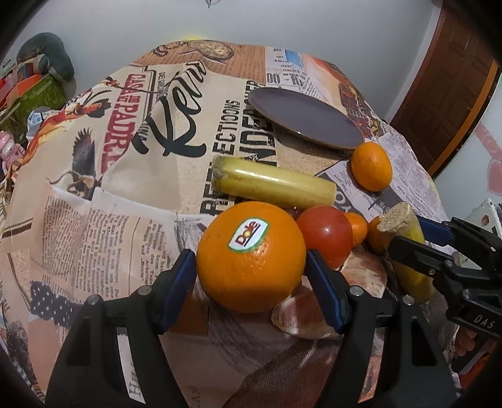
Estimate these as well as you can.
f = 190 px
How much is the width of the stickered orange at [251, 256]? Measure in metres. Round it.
0.06
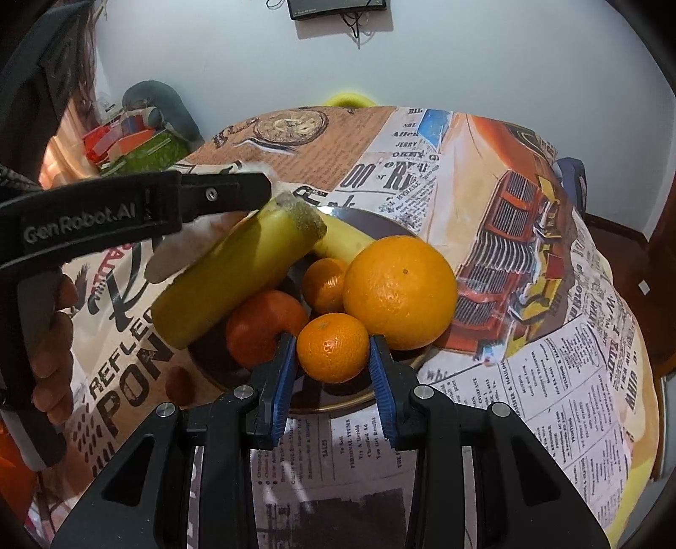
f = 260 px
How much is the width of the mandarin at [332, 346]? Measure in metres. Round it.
0.03
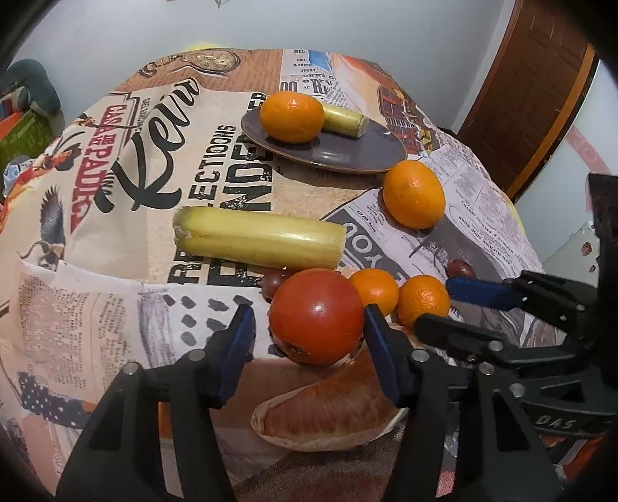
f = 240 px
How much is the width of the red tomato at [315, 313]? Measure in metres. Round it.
0.04
